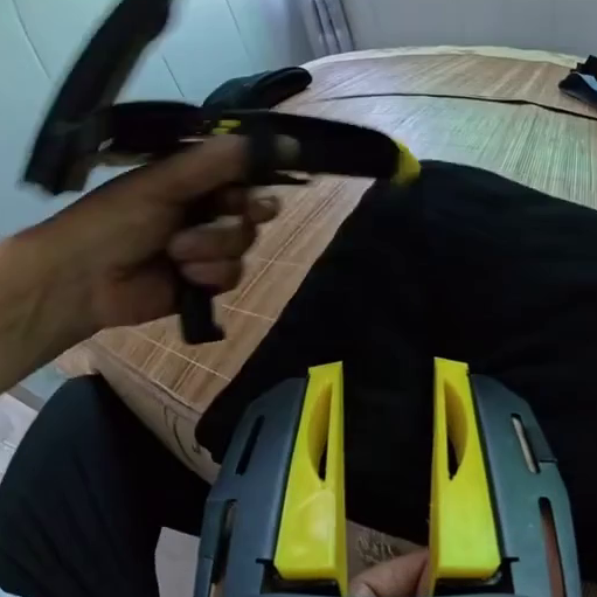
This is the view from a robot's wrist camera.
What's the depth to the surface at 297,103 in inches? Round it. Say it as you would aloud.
thirty-eight inches
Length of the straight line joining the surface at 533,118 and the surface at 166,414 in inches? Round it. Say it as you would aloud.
thirty inches
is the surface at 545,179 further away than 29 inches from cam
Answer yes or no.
no
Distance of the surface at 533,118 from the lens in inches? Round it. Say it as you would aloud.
twenty inches
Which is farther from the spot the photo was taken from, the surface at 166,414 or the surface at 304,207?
the surface at 304,207
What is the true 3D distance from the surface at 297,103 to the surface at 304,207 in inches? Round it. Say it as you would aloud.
twenty-seven inches
